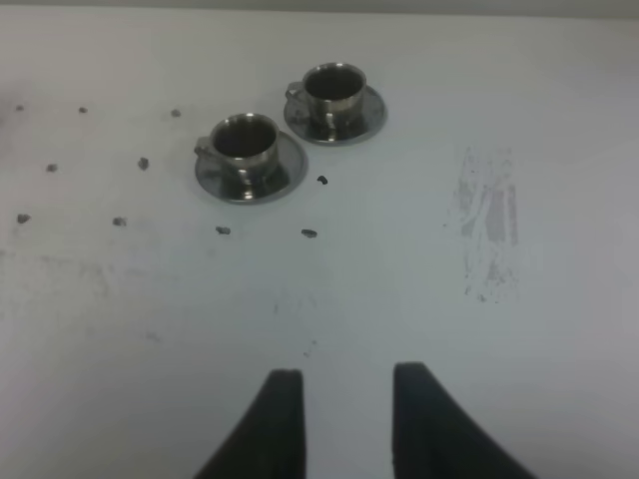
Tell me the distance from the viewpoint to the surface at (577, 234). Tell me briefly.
18 in from the camera.
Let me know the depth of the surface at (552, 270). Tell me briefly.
Somewhere near 18 in.
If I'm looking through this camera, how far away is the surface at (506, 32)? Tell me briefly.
That's 26 in.
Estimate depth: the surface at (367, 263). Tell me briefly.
18 in or so.
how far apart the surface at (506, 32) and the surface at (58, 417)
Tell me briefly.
About 22 in, straight-line.
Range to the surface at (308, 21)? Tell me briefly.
Approximately 28 in.
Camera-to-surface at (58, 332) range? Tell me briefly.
Somewhere near 17 in.
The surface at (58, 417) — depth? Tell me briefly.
It's roughly 15 in from the lens.
